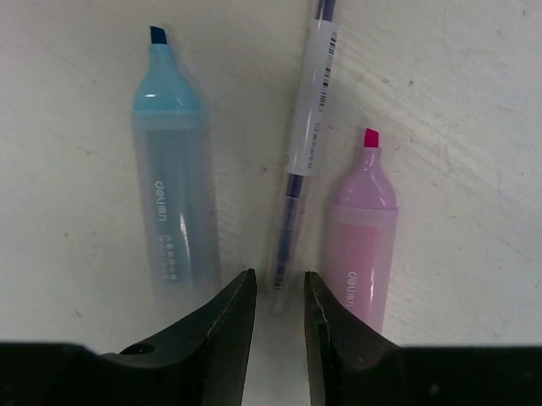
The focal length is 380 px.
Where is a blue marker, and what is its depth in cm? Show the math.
Location: (170, 118)
Edges: (138, 171), (208, 166)
Size in the image = sqrt((208 - 138)**2 + (171 - 166)**2) = 70 px
Physical size ~ 2.4 cm
Distance from the camera = focal length * physical size / size in the image = 380 * 2.4 / 70 = 13.0 cm
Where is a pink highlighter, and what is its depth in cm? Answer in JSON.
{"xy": [363, 219], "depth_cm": 13.4}
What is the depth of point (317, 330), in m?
0.090
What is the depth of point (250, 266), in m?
0.150
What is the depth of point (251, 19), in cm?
12.5
